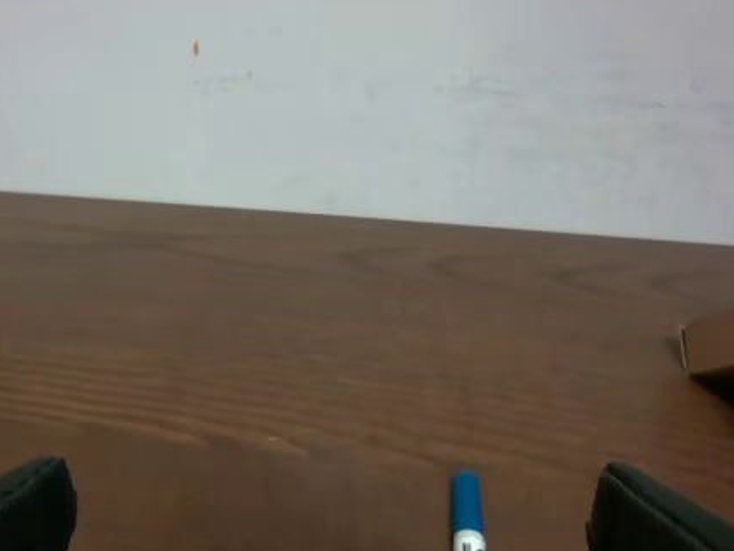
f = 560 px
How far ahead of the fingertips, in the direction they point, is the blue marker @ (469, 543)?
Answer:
About 0.111 m.
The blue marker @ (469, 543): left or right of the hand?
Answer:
Right for the blue marker @ (469, 543).
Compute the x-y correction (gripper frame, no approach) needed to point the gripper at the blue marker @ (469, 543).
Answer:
Move the gripper 0.067 m to the right and 0.148 m down.
